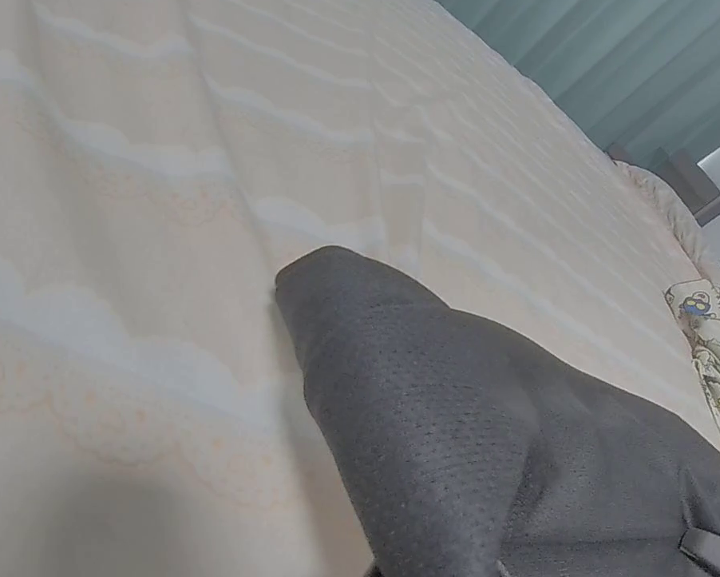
Report the depth value at the spot at pixel (454, 244).
=> Roughly 245 millimetres.
Am I right that the spot at pixel (611, 72) is closer to the camera than the spot at pixel (472, 183), or not?
=> No.
Estimate the camera's range to the spot at pixel (141, 61).
=> Roughly 185 millimetres.
So how far is the spot at pixel (141, 61) from the spot at pixel (454, 244)?
=> Roughly 196 millimetres.
Does the spot at pixel (320, 236) lie farther from the camera than the spot at pixel (278, 113)?
=> No.
